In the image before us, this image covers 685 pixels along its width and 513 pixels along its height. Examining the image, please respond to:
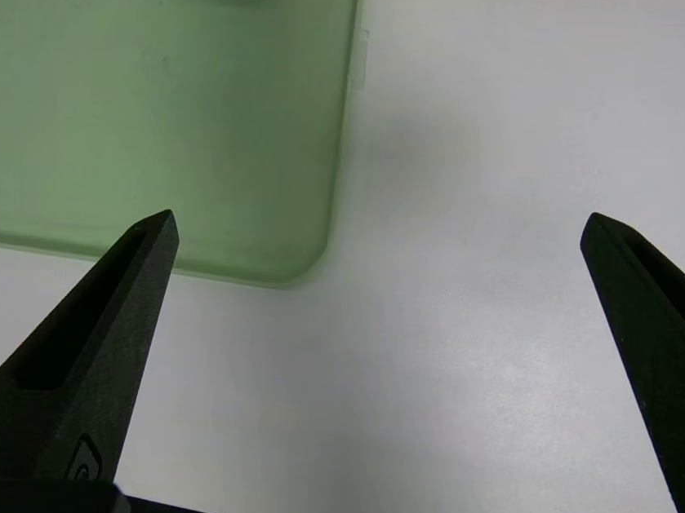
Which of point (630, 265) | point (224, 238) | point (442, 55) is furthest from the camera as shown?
point (224, 238)

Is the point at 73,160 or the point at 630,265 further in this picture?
the point at 73,160

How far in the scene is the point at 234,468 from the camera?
1.005 ft

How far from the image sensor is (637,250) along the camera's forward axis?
10.0 centimetres

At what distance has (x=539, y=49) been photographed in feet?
0.881

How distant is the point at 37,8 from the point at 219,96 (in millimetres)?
123

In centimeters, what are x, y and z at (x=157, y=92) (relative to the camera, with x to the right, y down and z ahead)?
(-10.4, -9.2, 29.5)

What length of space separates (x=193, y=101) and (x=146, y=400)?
17.6 cm

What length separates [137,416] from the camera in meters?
0.313

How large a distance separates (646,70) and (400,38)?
0.403 feet

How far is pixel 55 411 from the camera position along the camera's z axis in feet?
0.215

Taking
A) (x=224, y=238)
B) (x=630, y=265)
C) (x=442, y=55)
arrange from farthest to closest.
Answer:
(x=224, y=238) > (x=442, y=55) > (x=630, y=265)

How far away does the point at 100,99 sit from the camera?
300mm

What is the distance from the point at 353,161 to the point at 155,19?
0.452 ft

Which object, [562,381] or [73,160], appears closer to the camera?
[562,381]

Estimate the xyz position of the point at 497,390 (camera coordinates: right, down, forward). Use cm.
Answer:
(8.2, 7.1, 28.2)

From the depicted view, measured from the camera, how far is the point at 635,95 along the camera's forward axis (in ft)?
0.866

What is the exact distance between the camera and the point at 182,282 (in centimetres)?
30.3

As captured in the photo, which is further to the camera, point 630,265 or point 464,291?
point 464,291

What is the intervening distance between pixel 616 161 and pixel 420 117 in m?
0.101

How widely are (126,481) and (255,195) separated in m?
0.191

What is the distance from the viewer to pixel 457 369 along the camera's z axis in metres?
0.285

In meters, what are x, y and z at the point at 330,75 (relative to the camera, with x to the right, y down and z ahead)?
(-0.007, -0.097, 0.282)
